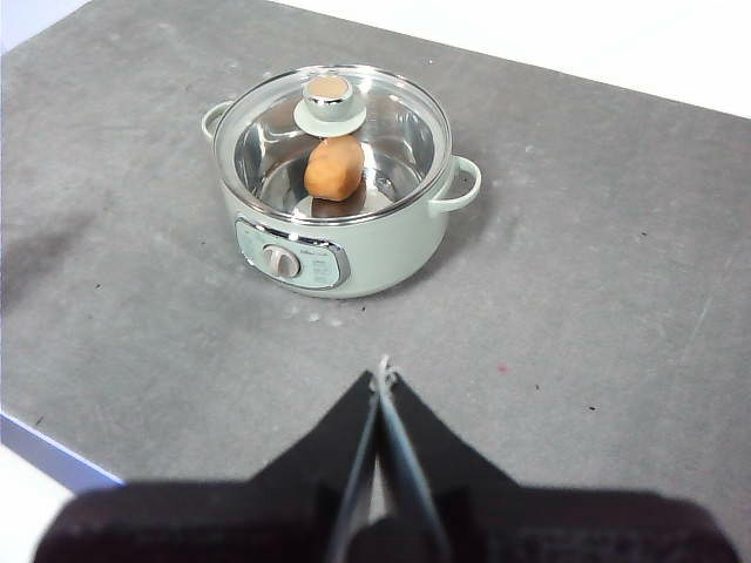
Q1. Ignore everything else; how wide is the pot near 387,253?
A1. Around 22.9 centimeters across.

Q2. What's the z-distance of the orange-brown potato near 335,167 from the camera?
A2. Roughly 56.1 centimeters.

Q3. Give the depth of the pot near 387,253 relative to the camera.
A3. The pot near 387,253 sits about 51.4 centimeters away.

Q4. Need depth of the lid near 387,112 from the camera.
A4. Estimated at 58.1 centimeters.

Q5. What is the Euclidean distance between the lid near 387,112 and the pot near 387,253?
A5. I'd say 17.3 centimeters.

